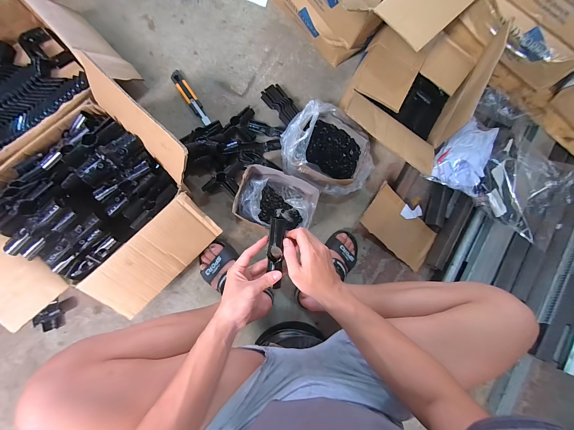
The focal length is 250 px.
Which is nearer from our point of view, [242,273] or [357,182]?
[242,273]

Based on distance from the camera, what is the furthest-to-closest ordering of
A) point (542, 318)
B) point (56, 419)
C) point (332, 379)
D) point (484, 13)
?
point (542, 318)
point (484, 13)
point (332, 379)
point (56, 419)

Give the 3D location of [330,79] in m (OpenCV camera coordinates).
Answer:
(0.137, -0.427, 0.779)

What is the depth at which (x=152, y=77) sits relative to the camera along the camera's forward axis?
71.9 cm

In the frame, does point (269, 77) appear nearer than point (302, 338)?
No

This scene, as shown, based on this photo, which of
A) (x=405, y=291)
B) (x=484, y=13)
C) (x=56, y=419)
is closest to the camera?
(x=56, y=419)

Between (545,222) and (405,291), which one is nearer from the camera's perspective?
(405,291)

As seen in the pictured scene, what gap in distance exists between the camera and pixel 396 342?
1.280 ft

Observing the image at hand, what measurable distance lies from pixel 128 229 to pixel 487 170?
3.039 feet

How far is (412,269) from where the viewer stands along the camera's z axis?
797 mm

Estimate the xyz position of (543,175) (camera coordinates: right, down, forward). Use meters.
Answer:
(0.700, -0.109, 0.677)

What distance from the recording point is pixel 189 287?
2.273 feet

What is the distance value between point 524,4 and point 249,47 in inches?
26.52

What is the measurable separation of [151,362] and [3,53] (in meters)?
0.829

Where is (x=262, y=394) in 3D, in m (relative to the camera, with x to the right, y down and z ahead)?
(-0.045, 0.327, 0.452)

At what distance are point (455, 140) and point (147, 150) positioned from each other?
2.652 ft

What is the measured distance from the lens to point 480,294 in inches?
18.42

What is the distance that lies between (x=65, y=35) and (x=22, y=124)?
23.8 cm

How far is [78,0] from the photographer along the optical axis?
0.701 m

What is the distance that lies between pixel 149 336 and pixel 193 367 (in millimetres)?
119

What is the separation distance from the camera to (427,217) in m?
0.807

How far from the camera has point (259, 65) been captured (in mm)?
763

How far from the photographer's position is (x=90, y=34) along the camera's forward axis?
2.137 feet
